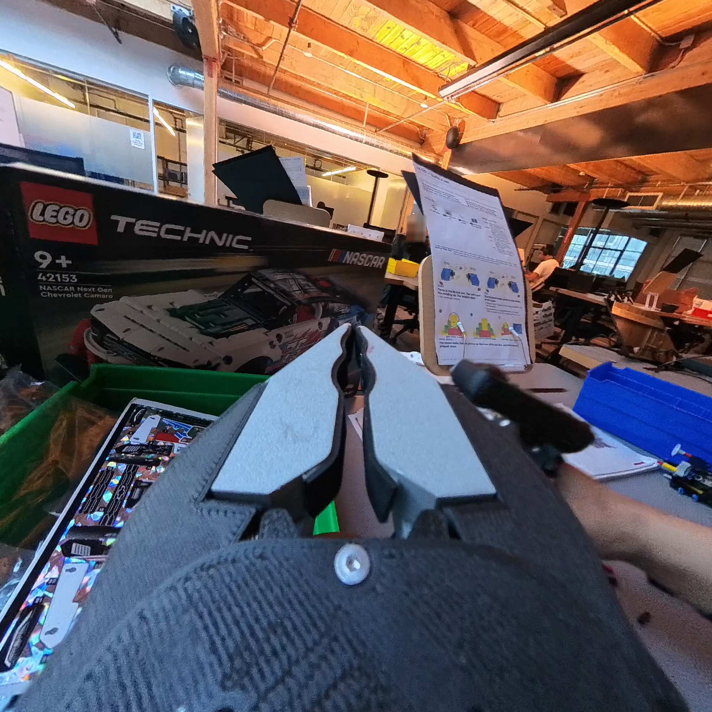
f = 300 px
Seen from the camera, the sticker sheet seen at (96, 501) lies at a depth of 0.7 feet.
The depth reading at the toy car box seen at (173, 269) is 1.0 feet.
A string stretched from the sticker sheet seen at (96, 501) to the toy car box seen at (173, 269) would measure 0.7 feet.
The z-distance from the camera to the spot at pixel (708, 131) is 10.0 feet.
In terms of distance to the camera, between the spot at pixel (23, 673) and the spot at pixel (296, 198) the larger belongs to the spot at pixel (296, 198).
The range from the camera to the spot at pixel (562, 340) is 11.5 feet.
